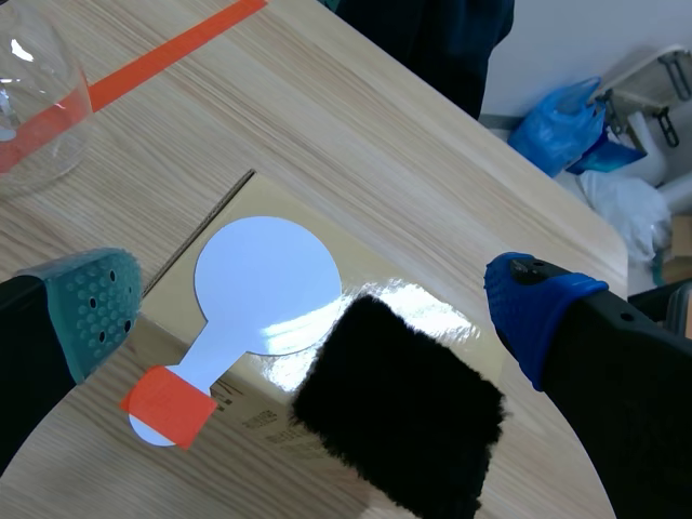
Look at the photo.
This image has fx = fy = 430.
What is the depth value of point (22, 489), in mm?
213
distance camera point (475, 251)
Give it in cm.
42.0
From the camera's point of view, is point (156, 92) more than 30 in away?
no
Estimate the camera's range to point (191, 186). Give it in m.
0.325
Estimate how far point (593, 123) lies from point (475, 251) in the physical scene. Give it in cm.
152.4
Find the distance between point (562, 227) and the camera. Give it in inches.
19.6
